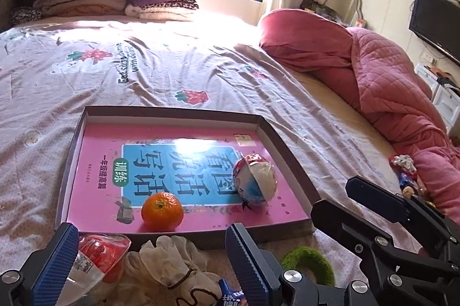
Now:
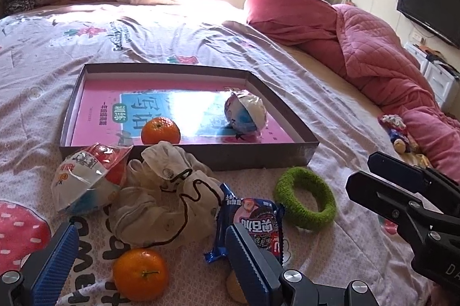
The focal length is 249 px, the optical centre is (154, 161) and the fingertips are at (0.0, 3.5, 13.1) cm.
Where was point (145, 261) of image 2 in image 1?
out of view
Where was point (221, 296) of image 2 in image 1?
out of view
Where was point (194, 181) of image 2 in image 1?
[191, 290]
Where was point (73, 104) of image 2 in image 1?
[70, 163]
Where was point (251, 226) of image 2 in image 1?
out of view
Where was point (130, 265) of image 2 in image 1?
out of view
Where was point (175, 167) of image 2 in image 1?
[173, 275]
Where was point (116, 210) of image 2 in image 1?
[112, 304]
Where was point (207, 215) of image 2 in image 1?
out of view
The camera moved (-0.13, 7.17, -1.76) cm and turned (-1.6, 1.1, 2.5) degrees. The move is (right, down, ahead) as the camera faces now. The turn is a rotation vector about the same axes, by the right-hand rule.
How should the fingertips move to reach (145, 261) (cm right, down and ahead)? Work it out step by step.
Same point in image 1: out of view, so can't triangulate
Depth ≈ 15.6 cm
Right of the camera ≈ -0.6 cm
Down from the camera ≈ 6.7 cm
From the fingertips = (right, down, depth) - fingertips = (-0.6, 6.7, 15.6) - (0.0, 3.5, 13.1) = (-0.6, 3.2, 2.5) cm
Between the fingers? no
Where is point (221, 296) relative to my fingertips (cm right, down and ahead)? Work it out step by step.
Same point in image 1: out of view, so can't triangulate
Depth ≈ 16.2 cm
Right of the camera ≈ 5.0 cm
Down from the camera ≈ 10.2 cm
From the fingertips = (right, down, depth) - fingertips = (5.0, 10.2, 16.2) - (0.0, 3.5, 13.1) = (5.0, 6.7, 3.1) cm
Between the fingers? no
